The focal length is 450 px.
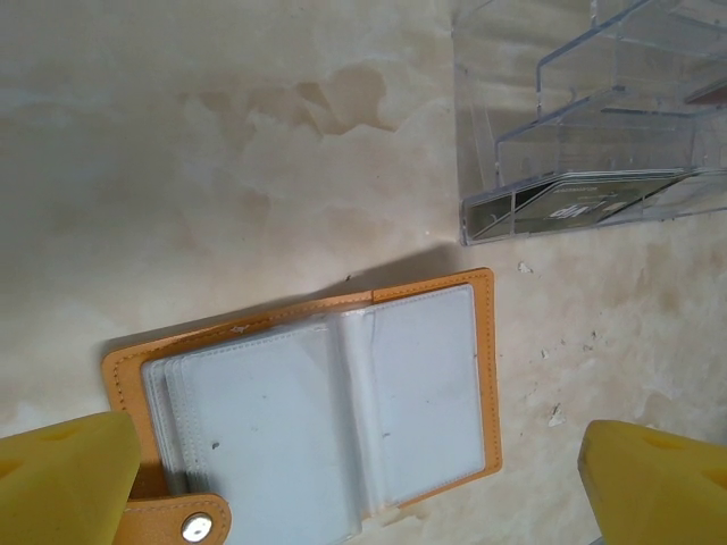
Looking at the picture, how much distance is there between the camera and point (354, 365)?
0.595 ft

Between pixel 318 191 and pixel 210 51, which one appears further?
pixel 318 191

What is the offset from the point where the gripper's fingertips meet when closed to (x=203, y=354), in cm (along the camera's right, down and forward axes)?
(-5.3, -0.7, 5.8)

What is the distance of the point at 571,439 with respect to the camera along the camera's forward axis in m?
0.275

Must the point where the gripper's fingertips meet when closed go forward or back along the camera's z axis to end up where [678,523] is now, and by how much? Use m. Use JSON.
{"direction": "back", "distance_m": 0.026}

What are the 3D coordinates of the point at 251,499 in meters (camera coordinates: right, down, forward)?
(-0.039, 0.083, 0.166)

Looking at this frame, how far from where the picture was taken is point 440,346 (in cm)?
19.9

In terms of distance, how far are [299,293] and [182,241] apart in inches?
1.90

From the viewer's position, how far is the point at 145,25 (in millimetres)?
142

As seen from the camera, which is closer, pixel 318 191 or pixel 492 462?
pixel 318 191

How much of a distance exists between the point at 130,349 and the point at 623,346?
0.953ft

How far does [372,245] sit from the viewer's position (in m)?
0.192

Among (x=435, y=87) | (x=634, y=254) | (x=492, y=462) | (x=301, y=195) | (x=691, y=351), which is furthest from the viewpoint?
(x=691, y=351)

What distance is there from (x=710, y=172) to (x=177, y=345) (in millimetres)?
250

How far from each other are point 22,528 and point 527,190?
177 millimetres

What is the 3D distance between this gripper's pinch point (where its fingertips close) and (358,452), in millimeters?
101

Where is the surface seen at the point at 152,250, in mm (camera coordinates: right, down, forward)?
(-69, -9, 150)

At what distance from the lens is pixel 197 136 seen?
153mm

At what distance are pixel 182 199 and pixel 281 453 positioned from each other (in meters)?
0.101

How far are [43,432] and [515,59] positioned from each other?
0.781 feet

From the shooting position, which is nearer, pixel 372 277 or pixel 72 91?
pixel 72 91

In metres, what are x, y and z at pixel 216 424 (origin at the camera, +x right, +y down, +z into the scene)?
(-0.049, 0.052, 0.157)

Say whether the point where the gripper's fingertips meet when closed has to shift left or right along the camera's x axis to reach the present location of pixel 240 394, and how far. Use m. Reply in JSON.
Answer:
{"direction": "left", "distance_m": 0.042}

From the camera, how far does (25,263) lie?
134 mm

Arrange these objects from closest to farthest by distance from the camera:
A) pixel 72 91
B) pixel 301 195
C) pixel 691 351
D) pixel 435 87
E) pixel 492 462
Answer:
1. pixel 72 91
2. pixel 301 195
3. pixel 435 87
4. pixel 492 462
5. pixel 691 351

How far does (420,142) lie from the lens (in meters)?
0.198

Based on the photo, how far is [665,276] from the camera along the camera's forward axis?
30.8 centimetres
